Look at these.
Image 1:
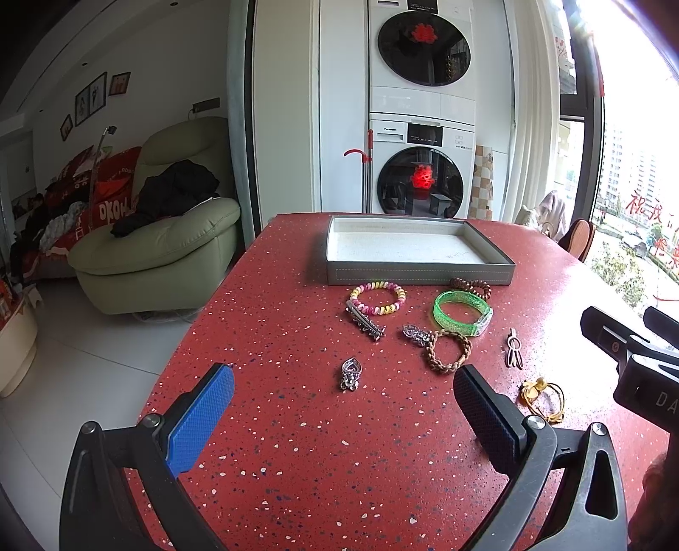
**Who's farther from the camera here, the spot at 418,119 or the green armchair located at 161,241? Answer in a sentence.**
I'd go with the spot at 418,119.

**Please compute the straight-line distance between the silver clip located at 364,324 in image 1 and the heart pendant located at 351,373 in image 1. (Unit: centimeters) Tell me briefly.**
roughly 6.9 centimetres

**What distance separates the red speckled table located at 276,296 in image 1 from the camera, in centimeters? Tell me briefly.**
Roughly 34.2 centimetres.

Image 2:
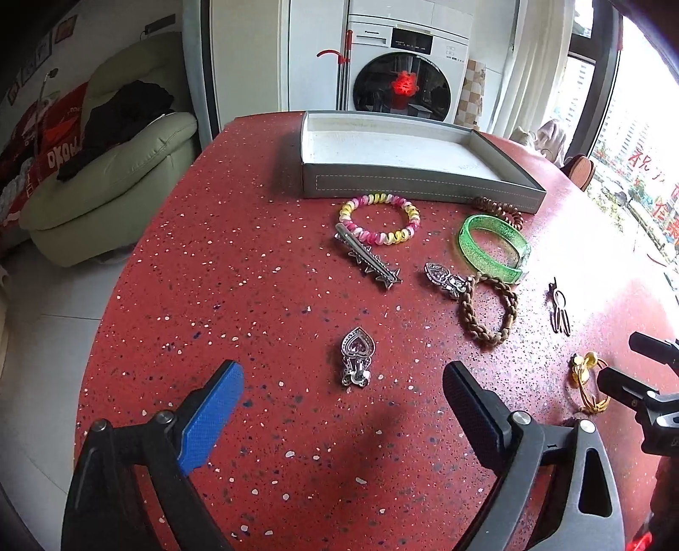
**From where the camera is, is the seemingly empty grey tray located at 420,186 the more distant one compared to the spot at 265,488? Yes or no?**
yes

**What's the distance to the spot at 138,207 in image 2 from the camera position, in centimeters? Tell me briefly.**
About 69.5 centimetres from the camera.

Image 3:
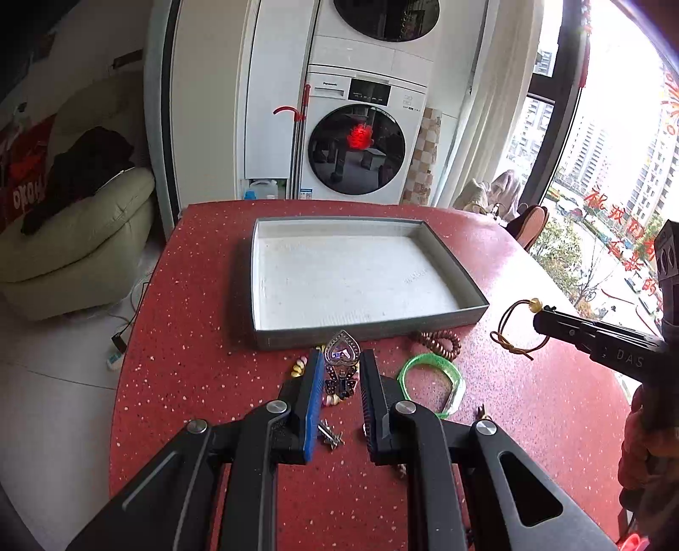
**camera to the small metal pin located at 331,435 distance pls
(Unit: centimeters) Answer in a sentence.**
It's roughly 20.1 centimetres from the lens.

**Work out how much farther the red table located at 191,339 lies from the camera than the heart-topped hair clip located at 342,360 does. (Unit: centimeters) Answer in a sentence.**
The red table located at 191,339 sits 13.0 centimetres further back.

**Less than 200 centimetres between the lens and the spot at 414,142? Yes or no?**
yes

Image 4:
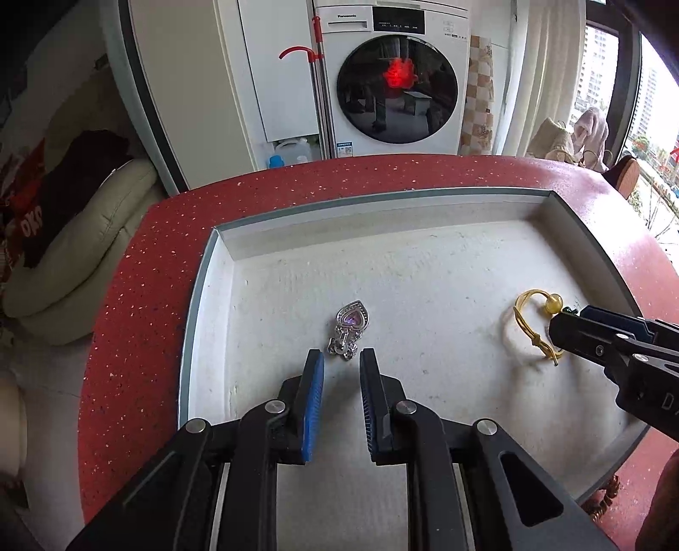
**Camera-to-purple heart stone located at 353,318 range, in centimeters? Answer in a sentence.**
I'd say 14.5 centimetres.

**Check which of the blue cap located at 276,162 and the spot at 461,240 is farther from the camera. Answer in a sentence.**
I think the blue cap located at 276,162.

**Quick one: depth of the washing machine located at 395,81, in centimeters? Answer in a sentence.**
It's 75.7 centimetres away.

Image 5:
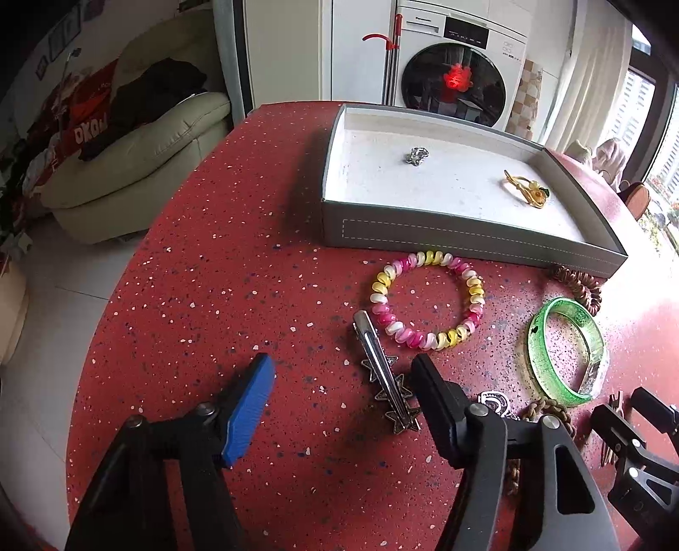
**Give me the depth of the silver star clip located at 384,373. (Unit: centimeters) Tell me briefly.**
11.9 centimetres from the camera.

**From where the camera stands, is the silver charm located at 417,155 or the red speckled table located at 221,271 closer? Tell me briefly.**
Should be the red speckled table.

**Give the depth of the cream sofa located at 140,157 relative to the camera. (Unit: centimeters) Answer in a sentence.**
That's 56.3 centimetres.

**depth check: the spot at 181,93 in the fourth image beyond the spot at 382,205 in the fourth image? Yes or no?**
yes

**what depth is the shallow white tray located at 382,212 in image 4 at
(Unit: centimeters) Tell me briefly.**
Maybe 17.7 centimetres.

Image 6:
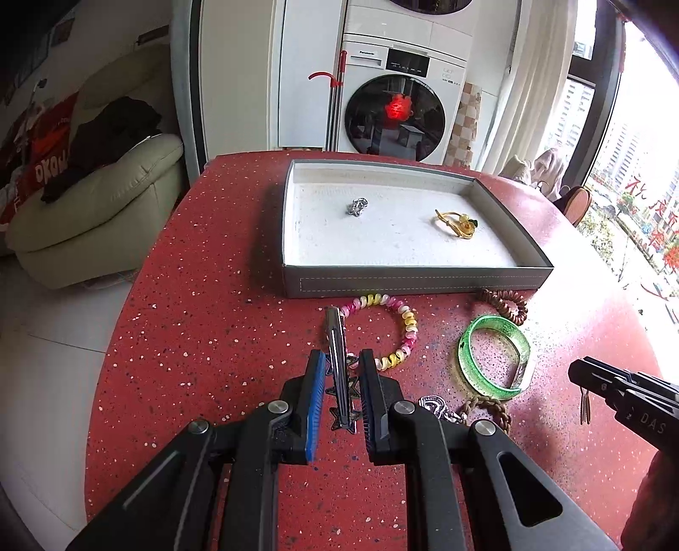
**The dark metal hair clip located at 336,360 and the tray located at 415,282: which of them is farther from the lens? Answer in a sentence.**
My answer is the tray.

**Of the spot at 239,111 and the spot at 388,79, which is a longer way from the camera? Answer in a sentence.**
The spot at 388,79 is the more distant one.

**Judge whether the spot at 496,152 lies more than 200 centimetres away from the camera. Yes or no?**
no

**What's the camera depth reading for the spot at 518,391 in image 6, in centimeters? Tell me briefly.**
15.3 centimetres, roughly.

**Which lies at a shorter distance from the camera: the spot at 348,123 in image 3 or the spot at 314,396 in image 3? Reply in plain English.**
The spot at 314,396 in image 3, by the look of it.

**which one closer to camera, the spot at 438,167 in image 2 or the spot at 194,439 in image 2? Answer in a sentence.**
The spot at 194,439 in image 2 is closer to the camera.

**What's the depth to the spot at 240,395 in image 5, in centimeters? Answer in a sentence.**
It's about 8.2 centimetres away.

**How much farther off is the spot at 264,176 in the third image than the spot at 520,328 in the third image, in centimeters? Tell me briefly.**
87.8 centimetres more distance.

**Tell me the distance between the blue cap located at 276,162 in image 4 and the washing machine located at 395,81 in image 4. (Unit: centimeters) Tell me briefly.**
roughly 57.9 centimetres

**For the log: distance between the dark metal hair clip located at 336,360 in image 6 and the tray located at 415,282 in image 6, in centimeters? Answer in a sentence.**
That's roughly 11.6 centimetres.

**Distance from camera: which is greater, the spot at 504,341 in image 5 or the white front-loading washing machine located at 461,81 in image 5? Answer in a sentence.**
I think the white front-loading washing machine located at 461,81 in image 5.

